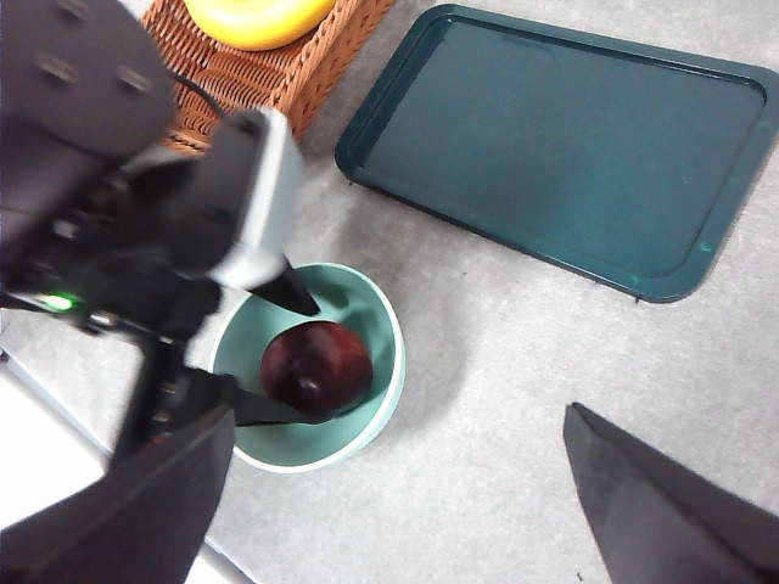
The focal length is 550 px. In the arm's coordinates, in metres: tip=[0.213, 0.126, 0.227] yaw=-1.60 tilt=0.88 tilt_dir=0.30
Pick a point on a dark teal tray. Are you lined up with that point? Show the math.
Dark teal tray: pixel (572, 146)
Spot straight below the gripper: (533, 502)
Gap right in the picture ≈ 0.047 m
Gap up in the picture ≈ 0.215 m
Picture right, in the arm's axes = (cos(yaw), sin(yaw)) = (cos(-1.60), sin(-1.60)) = (-0.029, -1.000)
Picture up, in the arm's axes = (-sin(yaw), cos(yaw)) = (1.000, -0.029)
Move = gap right × picture right + gap up × picture up = 0.047 × (-0.029, -1.000) + 0.215 × (1.000, -0.029) = (0.214, -0.053) m
New position = tip + move = (0.213, 0.126) + (0.214, -0.053) = (0.427, 0.073) m
Length of the move = √(0.214² + (-0.053)²) = 0.220 m
Lined up (within 0.02 m)? 0.220 ≥ 0.02, so no
